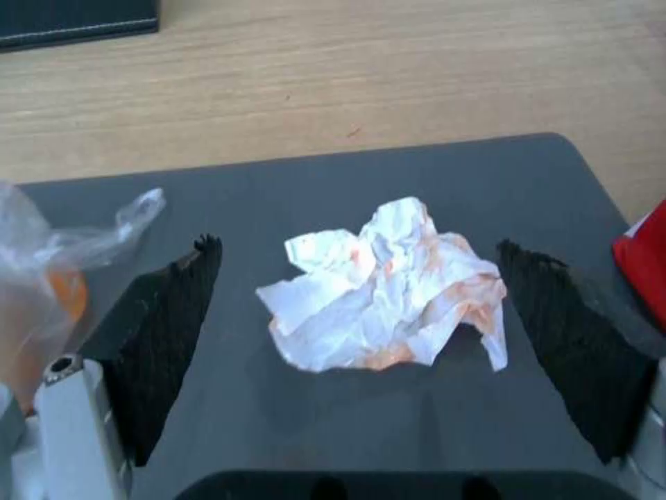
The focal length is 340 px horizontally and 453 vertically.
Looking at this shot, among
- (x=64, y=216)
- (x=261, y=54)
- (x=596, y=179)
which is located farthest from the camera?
(x=261, y=54)

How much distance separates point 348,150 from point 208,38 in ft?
0.566

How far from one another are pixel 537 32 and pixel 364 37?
0.178 metres

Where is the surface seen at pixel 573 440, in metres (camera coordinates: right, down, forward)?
(0.107, 0.065, 0.152)

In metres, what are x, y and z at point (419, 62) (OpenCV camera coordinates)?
(0.076, -0.127, 0.305)

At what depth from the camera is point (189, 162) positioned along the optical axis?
232 millimetres

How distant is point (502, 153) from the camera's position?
0.804 ft

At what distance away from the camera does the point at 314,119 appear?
25.9 centimetres

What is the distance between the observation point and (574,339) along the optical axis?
8.8cm

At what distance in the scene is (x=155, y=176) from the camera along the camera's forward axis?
0.719 feet

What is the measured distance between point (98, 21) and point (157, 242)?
0.210 meters

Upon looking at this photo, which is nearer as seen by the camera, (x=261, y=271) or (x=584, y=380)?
(x=584, y=380)

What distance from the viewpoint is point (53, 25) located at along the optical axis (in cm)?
28.7

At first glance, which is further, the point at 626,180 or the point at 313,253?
the point at 626,180

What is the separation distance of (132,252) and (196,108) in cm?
11.1

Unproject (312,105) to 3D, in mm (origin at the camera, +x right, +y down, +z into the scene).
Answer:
(-18, -85, 268)

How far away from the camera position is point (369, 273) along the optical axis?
0.167 metres

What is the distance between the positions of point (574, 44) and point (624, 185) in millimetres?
151

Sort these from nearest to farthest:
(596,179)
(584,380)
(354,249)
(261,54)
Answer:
(584,380) < (354,249) < (596,179) < (261,54)

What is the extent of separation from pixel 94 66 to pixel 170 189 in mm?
151

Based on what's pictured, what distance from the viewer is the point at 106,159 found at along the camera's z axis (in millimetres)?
231

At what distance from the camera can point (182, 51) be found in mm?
301
